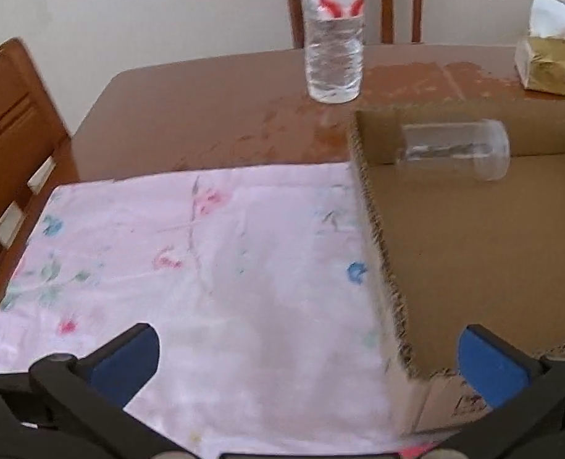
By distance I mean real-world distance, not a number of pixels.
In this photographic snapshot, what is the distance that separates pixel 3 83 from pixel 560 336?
1.966ft

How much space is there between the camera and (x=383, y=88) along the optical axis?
53.3cm

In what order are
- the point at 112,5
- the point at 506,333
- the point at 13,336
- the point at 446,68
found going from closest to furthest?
the point at 506,333 → the point at 13,336 → the point at 446,68 → the point at 112,5

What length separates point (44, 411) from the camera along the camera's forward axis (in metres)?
0.086

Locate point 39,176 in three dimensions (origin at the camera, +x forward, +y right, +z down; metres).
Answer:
(0.520, -0.306, -0.065)

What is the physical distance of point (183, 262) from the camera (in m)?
0.351

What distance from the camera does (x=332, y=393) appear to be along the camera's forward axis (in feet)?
0.863

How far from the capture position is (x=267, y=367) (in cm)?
27.9

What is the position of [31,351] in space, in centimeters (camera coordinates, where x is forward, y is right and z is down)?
(29.8, -18.8, 9.1)

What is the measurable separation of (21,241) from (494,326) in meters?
0.411

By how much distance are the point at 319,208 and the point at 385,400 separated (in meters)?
0.174

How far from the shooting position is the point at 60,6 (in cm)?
113.3

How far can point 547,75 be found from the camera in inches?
19.08

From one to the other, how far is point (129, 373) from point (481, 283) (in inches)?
9.76

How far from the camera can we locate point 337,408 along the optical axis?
0.256 m

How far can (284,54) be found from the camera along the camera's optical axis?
2.067 ft

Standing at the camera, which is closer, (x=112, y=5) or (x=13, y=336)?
(x=13, y=336)

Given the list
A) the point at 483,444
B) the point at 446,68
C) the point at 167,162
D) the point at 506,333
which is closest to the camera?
the point at 483,444

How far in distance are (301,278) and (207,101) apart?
30.7 centimetres

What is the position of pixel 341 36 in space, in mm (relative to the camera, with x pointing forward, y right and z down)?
(457, 61, -206)

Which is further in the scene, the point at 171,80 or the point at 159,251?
the point at 171,80

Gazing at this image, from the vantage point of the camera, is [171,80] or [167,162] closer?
[167,162]

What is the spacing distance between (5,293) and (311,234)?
0.269 meters
